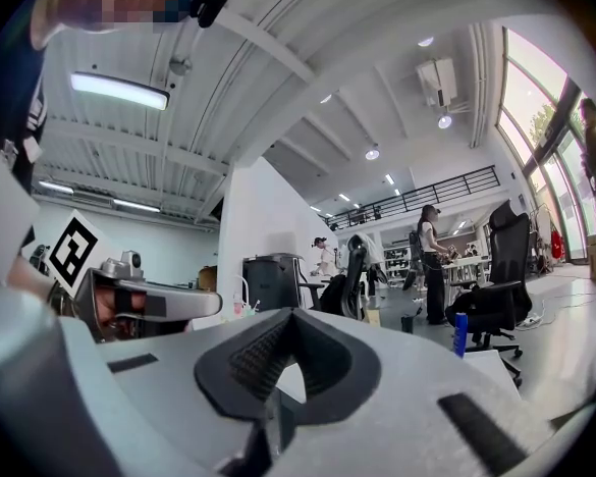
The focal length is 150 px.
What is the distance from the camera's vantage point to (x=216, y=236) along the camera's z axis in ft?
14.433

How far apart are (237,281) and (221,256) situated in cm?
36.6

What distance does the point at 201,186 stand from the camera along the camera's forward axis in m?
2.850

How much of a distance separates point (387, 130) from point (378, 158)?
1.230 metres

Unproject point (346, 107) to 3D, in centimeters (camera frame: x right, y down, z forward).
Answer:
(169.4, -440.5, 410.8)

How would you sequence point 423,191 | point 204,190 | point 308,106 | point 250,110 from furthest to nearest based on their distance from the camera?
point 423,191 → point 204,190 → point 250,110 → point 308,106

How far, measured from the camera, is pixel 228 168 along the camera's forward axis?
7.468 feet

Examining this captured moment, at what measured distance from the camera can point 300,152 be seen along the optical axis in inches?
226.28

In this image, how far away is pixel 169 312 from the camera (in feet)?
0.359

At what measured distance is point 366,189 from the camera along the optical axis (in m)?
6.940

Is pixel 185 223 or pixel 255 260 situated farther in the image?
pixel 185 223

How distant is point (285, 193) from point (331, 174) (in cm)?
436.5

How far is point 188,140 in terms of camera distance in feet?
5.468

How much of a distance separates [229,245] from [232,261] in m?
0.200

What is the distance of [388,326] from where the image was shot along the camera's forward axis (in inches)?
73.76

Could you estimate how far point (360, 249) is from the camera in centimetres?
138.8

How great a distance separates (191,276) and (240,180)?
3.333m

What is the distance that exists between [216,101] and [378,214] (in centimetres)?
634.3

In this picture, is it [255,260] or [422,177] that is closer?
[255,260]

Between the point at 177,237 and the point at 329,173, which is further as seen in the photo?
the point at 329,173

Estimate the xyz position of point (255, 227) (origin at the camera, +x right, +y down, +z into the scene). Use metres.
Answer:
(-0.828, -0.206, 2.897)

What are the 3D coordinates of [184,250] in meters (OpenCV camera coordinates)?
(-3.174, 0.351, 3.721)

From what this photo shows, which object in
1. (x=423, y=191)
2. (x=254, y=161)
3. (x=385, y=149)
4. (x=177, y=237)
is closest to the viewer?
(x=254, y=161)
